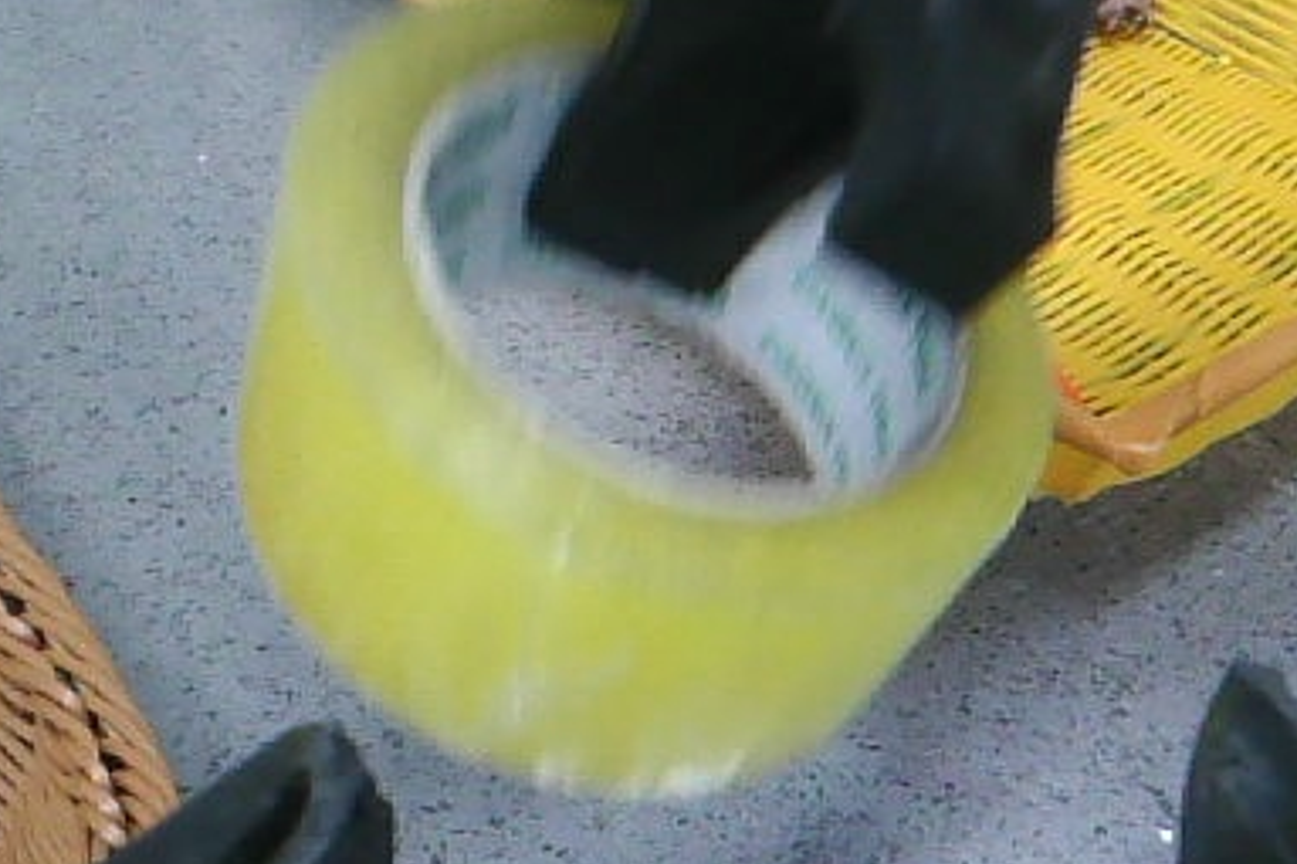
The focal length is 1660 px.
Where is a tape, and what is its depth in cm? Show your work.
Position in the image: (607, 618)
Opposite edges: (283, 198), (908, 645)
Apparent span = √((908 − 283)² + (645 − 198)²) = 768 px
Physical span ≈ 9.8 cm
Distance from the camera = focal length × physical span / apparent span = 1660 × 9.8 / 768 = 21.2 cm
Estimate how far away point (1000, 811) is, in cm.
36.3
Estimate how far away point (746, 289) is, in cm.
27.7
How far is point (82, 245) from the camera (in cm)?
50.2
